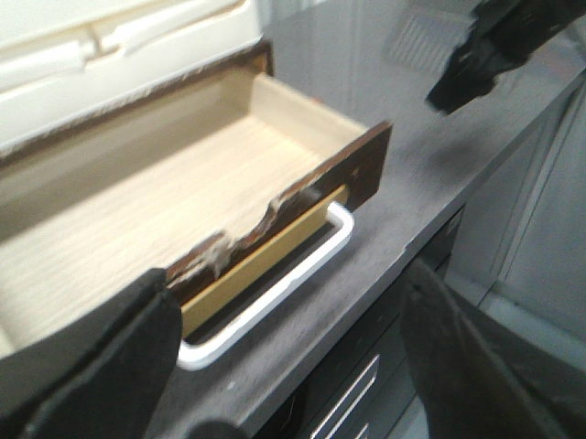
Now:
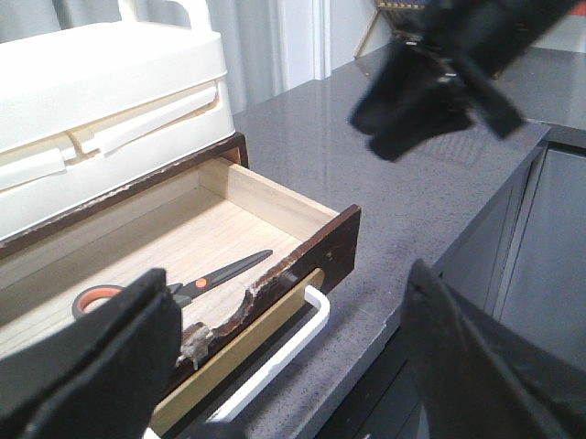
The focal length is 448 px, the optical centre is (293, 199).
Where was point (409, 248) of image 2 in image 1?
[435, 176]
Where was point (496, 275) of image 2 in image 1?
[517, 212]
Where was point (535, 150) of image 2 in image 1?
[574, 82]
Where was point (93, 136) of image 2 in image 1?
[115, 30]
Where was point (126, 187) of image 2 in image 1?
[147, 93]
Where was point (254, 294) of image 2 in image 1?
[277, 207]
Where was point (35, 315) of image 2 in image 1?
[58, 217]
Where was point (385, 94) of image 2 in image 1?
moved
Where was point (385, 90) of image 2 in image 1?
moved
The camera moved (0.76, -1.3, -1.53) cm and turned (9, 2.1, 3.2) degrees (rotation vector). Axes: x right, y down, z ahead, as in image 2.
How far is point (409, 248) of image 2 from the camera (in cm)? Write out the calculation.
Same point in image 1: (435, 176)
Lens distortion: small
With the camera's turn undone = (435, 176) rotated by (-9, -2.1, -3.2) degrees = (418, 239)
Disparity in x = 418 - 409 = 9 px, too small to triangulate
Depth by eye ≈ 62.9 cm
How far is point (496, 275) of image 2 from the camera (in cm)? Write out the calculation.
Same point in image 1: (517, 212)
Lens distortion: small
With the camera's turn undone = (517, 212) rotated by (-9, -2.1, -3.2) degrees = (502, 270)
Disparity in x = 502 - 496 = 6 px, too small to triangulate
Depth by eye ≈ 116.0 cm
